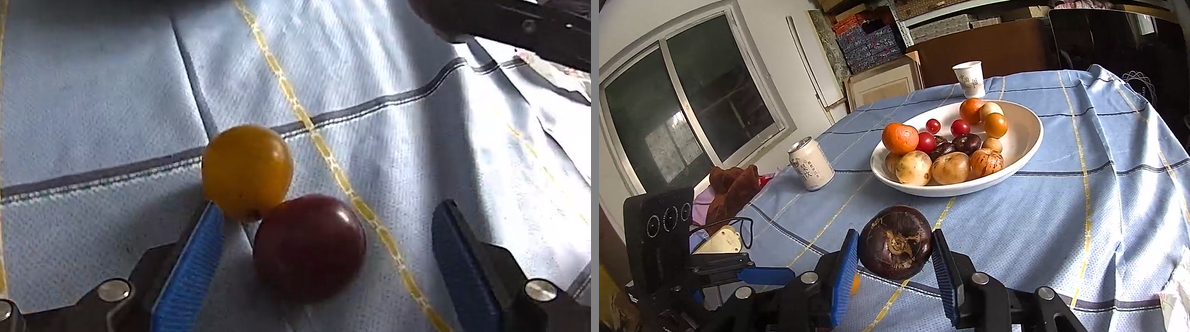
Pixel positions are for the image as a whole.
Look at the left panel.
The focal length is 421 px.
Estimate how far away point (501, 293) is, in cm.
7.1
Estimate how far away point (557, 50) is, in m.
0.13
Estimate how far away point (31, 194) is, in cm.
13.9
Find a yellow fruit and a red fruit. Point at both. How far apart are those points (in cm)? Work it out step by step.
Yellow fruit: pixel (247, 171), depth: about 15.0 cm
Red fruit: pixel (311, 246), depth: about 13.1 cm
Gap across the image: about 3.2 cm
Depth gap = 15.0 - 13.1 = 1.9 cm
Total distance = sqrt(gap across the image^2 + depth gap^2) = sqrt(3.2^2 + 1.9^2) = 3.7 cm
